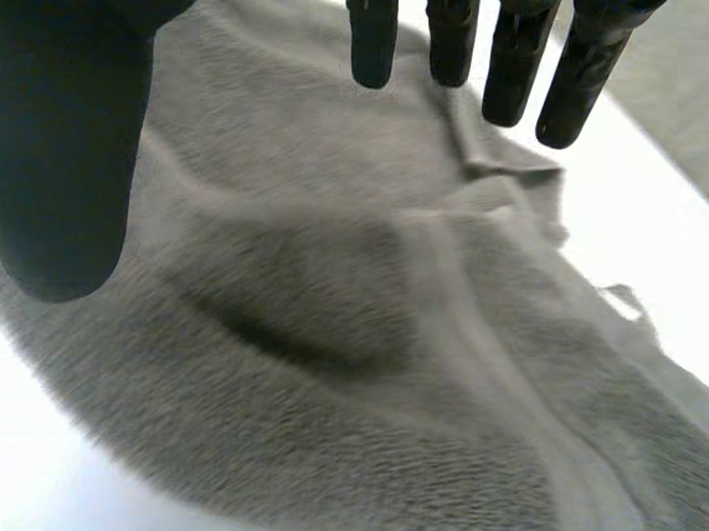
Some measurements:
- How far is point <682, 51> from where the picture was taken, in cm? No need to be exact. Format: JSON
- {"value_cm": 58}
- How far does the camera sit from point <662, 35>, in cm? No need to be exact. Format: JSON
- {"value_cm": 59}
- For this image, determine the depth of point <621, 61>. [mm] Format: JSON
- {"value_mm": 634}
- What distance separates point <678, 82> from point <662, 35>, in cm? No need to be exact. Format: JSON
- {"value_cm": 6}
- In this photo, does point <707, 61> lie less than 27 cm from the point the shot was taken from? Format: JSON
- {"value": false}
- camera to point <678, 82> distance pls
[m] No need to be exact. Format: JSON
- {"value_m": 0.59}
